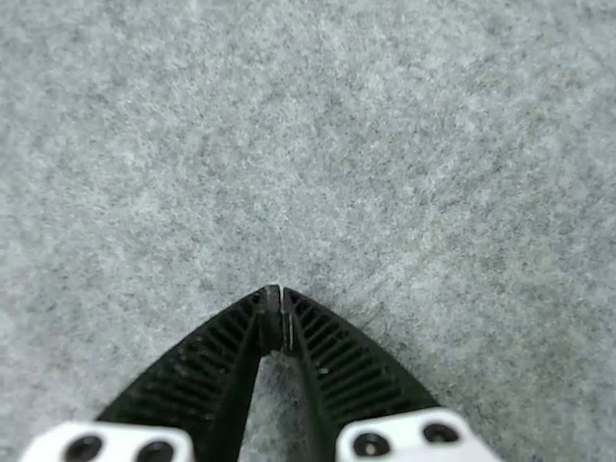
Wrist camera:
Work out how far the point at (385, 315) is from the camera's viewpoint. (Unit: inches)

About 5 in from the camera.

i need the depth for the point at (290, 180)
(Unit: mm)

The depth is 135 mm.

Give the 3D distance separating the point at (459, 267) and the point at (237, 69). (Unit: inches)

Roughly 4 in.

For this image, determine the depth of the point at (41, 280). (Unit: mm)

Approximately 129 mm.

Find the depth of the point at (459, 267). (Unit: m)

Roughly 0.13 m.

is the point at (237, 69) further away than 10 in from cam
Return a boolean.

False

